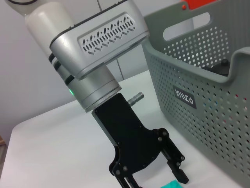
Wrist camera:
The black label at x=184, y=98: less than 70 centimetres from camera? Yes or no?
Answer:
yes
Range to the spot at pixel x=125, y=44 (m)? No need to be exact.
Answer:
Roughly 0.26 metres.
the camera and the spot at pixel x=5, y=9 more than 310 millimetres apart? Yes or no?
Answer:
yes
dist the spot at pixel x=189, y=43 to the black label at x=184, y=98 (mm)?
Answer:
About 210 millimetres, straight-line.
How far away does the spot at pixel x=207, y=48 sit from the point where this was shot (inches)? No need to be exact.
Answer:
Roughly 20 inches from the viewpoint.
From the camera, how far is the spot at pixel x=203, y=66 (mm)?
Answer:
It's roughly 534 millimetres from the lens.
